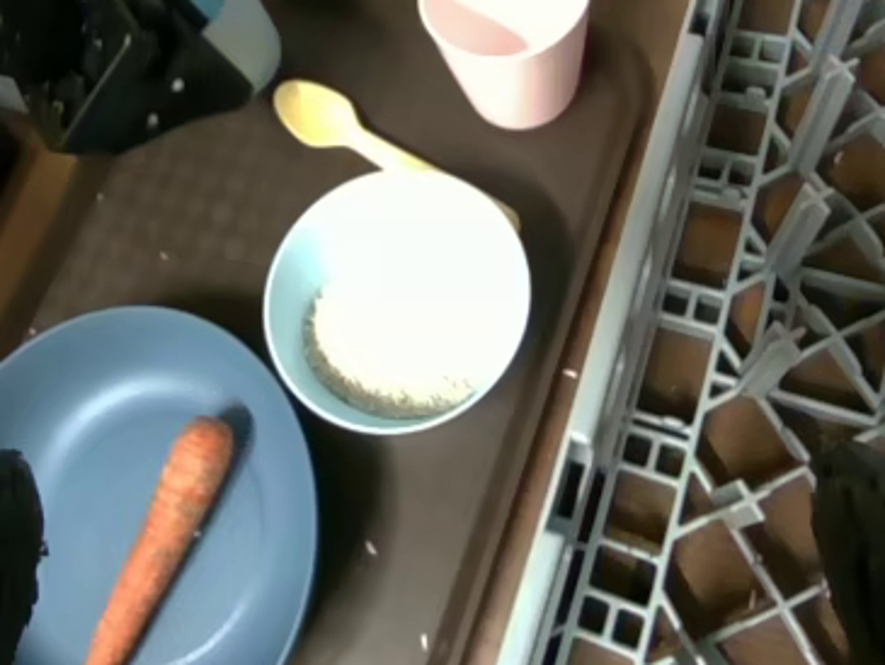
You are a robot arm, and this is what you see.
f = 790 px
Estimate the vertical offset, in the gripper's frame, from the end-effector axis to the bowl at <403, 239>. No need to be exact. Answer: The gripper's vertical error to the bowl at <403, 239>, expressed in its own frame, is 9 centimetres down.
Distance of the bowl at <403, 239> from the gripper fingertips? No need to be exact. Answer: 29 centimetres, roughly.
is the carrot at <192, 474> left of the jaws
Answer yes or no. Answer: yes
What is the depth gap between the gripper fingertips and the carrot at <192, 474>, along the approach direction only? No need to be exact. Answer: About 21 centimetres along the axis.
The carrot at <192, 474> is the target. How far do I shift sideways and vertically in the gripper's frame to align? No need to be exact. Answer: Shift 10 centimetres to the left and 18 centimetres down.
